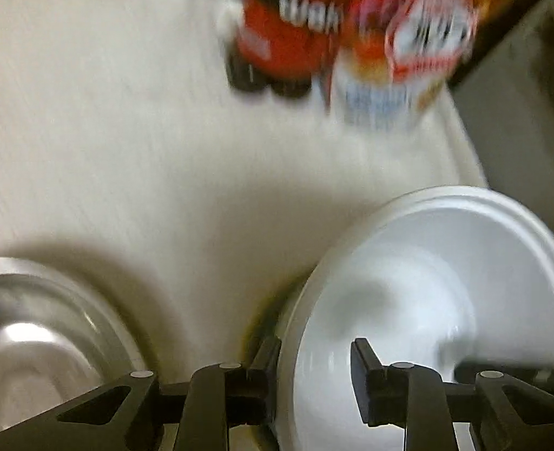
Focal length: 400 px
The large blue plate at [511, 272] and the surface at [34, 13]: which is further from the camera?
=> no large blue plate in view
I'd like the distance from the camera to the surface at [398, 88]. A rough figure will do.
=> 0.36 metres
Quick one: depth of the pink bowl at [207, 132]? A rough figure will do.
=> not in this picture
Find the steel bowl. Give the pixel, then the depth in meters.
=> [12, 359], 0.22 metres
